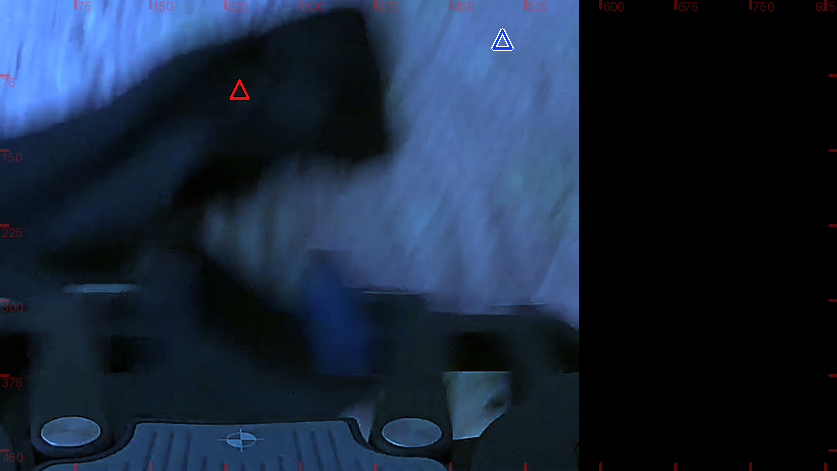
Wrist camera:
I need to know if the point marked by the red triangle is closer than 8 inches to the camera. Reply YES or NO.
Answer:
NO.
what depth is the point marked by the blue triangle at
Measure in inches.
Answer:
Around 14.0 inches.
